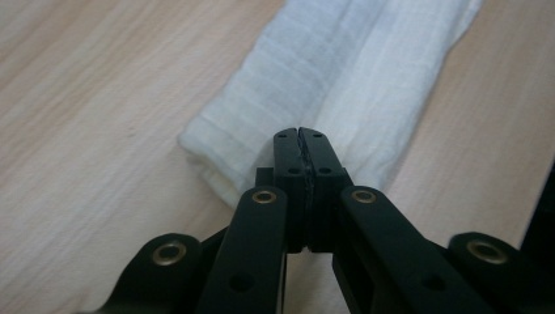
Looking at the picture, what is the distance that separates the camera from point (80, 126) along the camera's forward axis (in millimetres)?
114

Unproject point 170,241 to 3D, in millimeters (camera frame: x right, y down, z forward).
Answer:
(-24, 19, 63)

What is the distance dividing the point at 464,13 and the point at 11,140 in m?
0.214

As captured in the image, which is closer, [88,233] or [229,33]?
[88,233]

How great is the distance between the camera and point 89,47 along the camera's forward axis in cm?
12.4

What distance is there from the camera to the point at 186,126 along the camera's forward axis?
11.7 centimetres

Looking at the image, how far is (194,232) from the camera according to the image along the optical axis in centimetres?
10.6

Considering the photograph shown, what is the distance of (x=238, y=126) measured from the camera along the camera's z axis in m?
0.118

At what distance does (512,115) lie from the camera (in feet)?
0.425

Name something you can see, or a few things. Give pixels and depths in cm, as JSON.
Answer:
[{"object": "cloth", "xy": [340, 72], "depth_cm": 12.9}]

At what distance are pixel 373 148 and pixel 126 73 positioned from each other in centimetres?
11.1

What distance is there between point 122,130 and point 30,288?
0.063m

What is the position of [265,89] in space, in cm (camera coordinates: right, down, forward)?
(-0.5, -2.9, 12.3)

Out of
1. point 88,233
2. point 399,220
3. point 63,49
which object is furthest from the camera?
point 63,49

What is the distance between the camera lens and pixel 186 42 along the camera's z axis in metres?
0.128

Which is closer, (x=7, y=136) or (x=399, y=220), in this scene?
(x=399, y=220)

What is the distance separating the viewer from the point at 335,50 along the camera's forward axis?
0.432ft

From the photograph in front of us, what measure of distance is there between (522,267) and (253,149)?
0.077m
